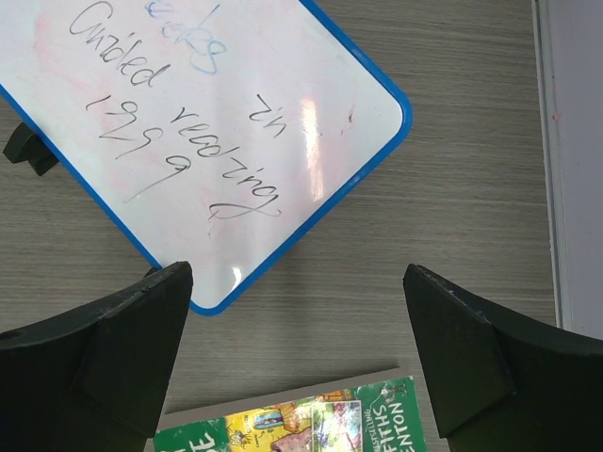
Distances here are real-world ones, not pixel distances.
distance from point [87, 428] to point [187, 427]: 21.4 centimetres
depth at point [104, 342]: 8.4 centimetres
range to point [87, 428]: 8.0 centimetres
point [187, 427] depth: 26.4 centimetres
